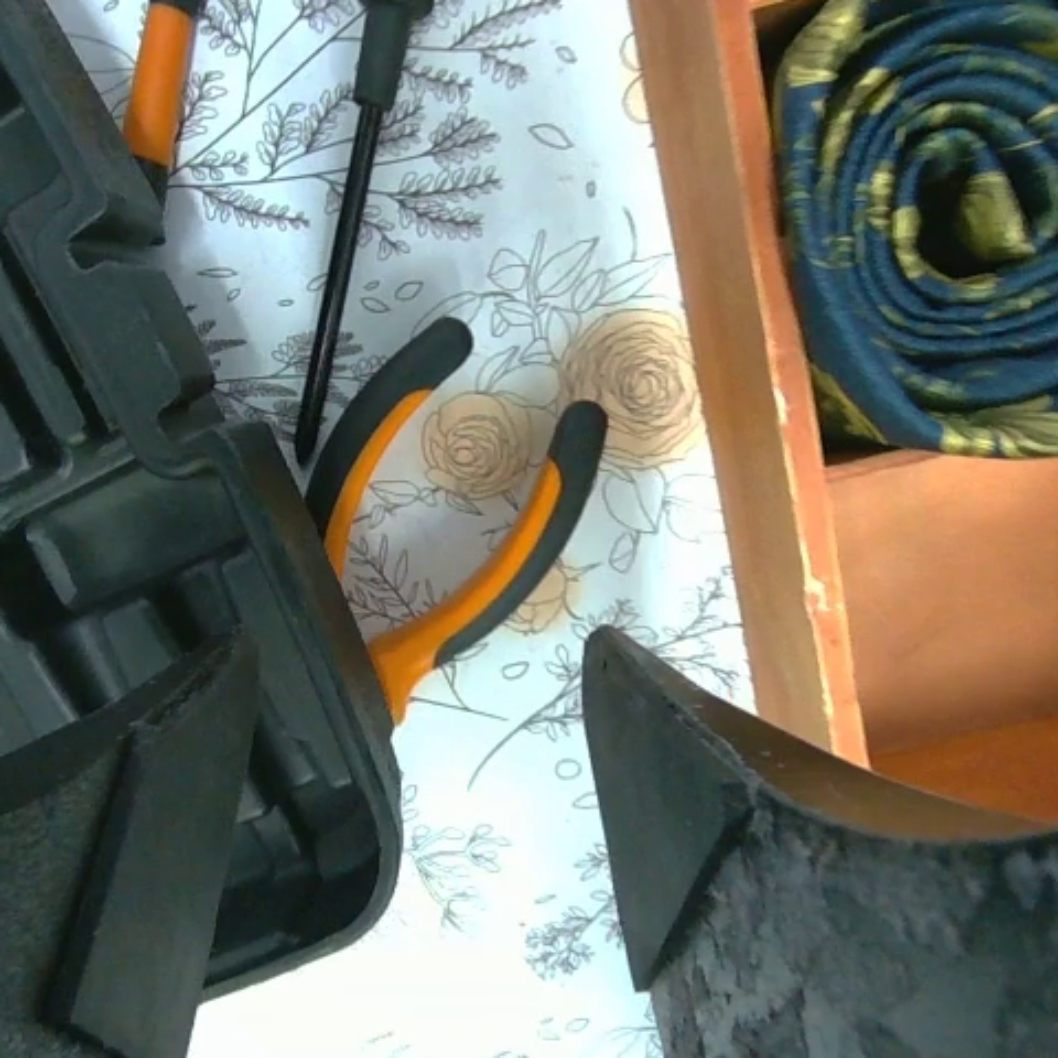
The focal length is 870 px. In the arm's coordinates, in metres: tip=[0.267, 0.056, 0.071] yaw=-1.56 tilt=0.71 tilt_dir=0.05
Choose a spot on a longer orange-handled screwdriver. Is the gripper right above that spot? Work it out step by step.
Longer orange-handled screwdriver: at (157, 120)
Going straight down, the gripper lands at: (430, 569)
Error right in the picture ≈ -0.060 m
Error up in the picture ≈ 0.103 m
Picture right, in the arm's axes = (cos(yaw), sin(yaw)) = (cos(-1.56), sin(-1.56)) = (0.011, -1.000)
Picture up, in the arm's axes = (-sin(yaw), cos(yaw)) = (1.000, 0.011)
Move = error right * picture right + error up * picture up = -0.060 * (0.011, -1.000) + 0.103 * (1.000, 0.011) = (0.102, 0.061) m
Goal = tip + move = (0.267, 0.056) + (0.102, 0.061) = (0.369, 0.117) m
Distance to move = sqrt(0.102^2 + 0.061^2) = 0.119 m
Lined up (within 0.02 m)? 0.119 >= 0.02, so no
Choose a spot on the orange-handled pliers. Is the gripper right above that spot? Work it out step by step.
Orange-handled pliers: at (446, 629)
Going straight down, the gripper lands at: (430, 569)
Error right in the picture ≈ 0.004 m
Error up in the picture ≈ -0.010 m
Picture right, in the arm's axes = (cos(yaw), sin(yaw)) = (cos(-1.56), sin(-1.56)) = (0.011, -1.000)
Picture up, in the arm's axes = (-sin(yaw), cos(yaw)) = (1.000, 0.011)
Move = error right * picture right + error up * picture up = 0.004 * (0.011, -1.000) + (-0.010) * (1.000, 0.011) = (-0.010, -0.004) m
Goal = tip + move = (0.267, 0.056) + (-0.010, -0.004) = (0.257, 0.052) m
Distance to move = sqrt((-0.010)^2 + (-0.004)^2) = 0.011 m
Lined up (within 0.02 m)? 0.011 < 0.02, so yes
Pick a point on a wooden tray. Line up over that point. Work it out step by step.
Wooden tray: at (926, 594)
Going straight down, the gripper lands at: (430, 569)
Error right in the picture ≈ 0.122 m
Error up in the picture ≈ -0.004 m
Picture right, in the arm's axes = (cos(yaw), sin(yaw)) = (cos(-1.56), sin(-1.56)) = (0.011, -1.000)
Picture up, in the arm's axes = (-sin(yaw), cos(yaw)) = (1.000, 0.011)
Move = error right * picture right + error up * picture up = 0.122 * (0.011, -1.000) + (-0.004) * (1.000, 0.011) = (-0.003, -0.122) m
Goal = tip + move = (0.267, 0.056) + (-0.003, -0.122) = (0.264, -0.066) m
Distance to move = sqrt((-0.003)^2 + (-0.122)^2) = 0.122 m
Lined up already (within 0.02 m)? 0.122 >= 0.02, so no
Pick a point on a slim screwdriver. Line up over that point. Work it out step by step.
Slim screwdriver: at (373, 89)
Going straight down, the gripper lands at: (430, 569)
Error right in the picture ≈ -0.012 m
Error up in the picture ≈ 0.109 m
Picture right, in the arm's axes = (cos(yaw), sin(yaw)) = (cos(-1.56), sin(-1.56)) = (0.011, -1.000)
Picture up, in the arm's axes = (-sin(yaw), cos(yaw)) = (1.000, 0.011)
Move = error right * picture right + error up * picture up = -0.012 * (0.011, -1.000) + 0.109 * (1.000, 0.011) = (0.109, 0.013) m
Goal = tip + move = (0.267, 0.056) + (0.109, 0.013) = (0.376, 0.069) m
Distance to move = sqrt(0.109^2 + 0.013^2) = 0.110 m
Lined up already (within 0.02 m)? 0.110 >= 0.02, so no
